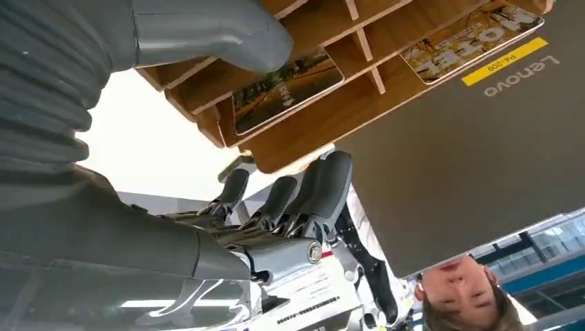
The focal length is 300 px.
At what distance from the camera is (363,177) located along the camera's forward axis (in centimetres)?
29.3

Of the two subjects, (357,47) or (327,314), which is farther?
(327,314)

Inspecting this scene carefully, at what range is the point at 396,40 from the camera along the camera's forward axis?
0.161m

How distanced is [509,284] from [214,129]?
5.930 m

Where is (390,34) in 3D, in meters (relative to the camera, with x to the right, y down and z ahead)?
(0.053, -0.073, 0.163)

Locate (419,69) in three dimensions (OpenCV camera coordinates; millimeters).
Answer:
(64, -50, 150)

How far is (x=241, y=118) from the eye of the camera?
14.0 centimetres

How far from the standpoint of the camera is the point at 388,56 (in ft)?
0.530

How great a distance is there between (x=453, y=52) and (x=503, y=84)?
0.550ft

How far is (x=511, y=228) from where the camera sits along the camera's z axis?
0.720 ft

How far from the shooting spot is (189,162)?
1.427 feet

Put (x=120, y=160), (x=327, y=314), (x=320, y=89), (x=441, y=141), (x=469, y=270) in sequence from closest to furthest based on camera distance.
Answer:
1. (x=320, y=89)
2. (x=441, y=141)
3. (x=120, y=160)
4. (x=469, y=270)
5. (x=327, y=314)

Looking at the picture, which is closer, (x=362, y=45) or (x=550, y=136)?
(x=362, y=45)

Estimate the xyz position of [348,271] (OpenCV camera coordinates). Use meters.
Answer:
(0.336, 0.636, 1.827)

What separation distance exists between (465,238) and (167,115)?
30.5cm

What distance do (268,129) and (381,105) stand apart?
0.077m

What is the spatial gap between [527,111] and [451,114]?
5.7 centimetres

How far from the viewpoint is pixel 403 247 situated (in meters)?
0.249

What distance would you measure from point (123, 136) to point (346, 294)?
21.209 feet

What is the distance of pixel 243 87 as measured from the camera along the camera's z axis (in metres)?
0.156

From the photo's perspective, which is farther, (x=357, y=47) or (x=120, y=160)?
(x=120, y=160)

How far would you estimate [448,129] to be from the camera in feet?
0.896

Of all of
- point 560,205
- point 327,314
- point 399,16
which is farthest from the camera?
point 327,314
